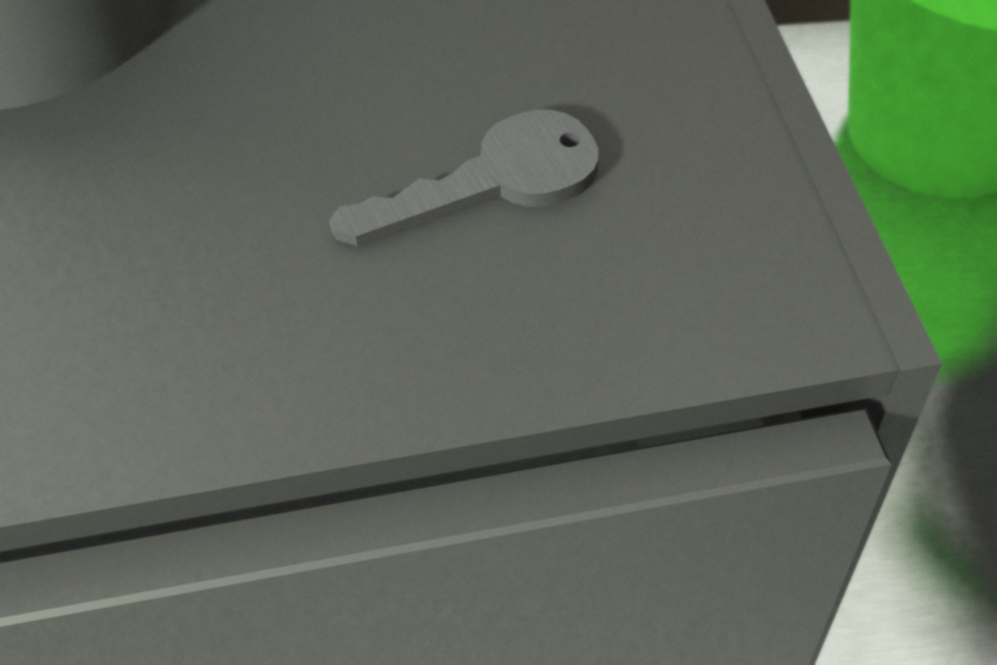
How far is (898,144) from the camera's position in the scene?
26.22 inches

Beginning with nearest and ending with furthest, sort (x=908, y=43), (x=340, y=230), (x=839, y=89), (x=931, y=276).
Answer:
(x=340, y=230) → (x=908, y=43) → (x=931, y=276) → (x=839, y=89)

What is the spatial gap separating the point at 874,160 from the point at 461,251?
49.6 centimetres

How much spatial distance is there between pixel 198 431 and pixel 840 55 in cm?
60.7

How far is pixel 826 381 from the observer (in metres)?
0.226

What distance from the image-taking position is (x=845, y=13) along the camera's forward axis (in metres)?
1.089

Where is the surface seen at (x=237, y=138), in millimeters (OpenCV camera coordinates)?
(-52, -39, 265)

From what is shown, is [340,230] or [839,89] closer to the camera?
[340,230]

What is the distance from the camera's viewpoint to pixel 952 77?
608 mm

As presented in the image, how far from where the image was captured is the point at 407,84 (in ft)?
0.895

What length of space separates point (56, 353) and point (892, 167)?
21.15 inches

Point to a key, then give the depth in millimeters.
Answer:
(503, 169), 253 millimeters

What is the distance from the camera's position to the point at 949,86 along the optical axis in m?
0.613

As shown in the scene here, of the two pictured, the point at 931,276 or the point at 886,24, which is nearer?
the point at 886,24

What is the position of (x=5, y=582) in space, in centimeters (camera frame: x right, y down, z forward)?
(-8.1, 4.1, 21.7)

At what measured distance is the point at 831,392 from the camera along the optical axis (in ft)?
0.752

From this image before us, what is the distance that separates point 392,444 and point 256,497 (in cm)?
2.4

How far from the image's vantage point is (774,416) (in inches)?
10.50
